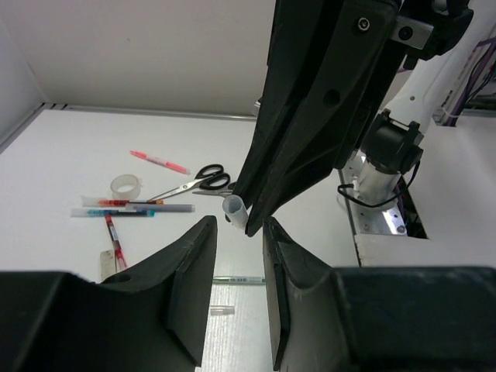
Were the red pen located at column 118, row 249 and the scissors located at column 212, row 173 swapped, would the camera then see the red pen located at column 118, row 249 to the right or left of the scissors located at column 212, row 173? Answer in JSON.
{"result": "right"}

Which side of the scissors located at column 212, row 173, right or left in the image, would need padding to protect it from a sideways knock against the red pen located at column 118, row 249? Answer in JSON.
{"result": "left"}

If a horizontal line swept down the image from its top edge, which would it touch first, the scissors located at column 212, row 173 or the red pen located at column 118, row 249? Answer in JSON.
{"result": "the scissors"}

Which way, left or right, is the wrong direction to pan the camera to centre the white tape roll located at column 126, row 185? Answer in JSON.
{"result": "right"}

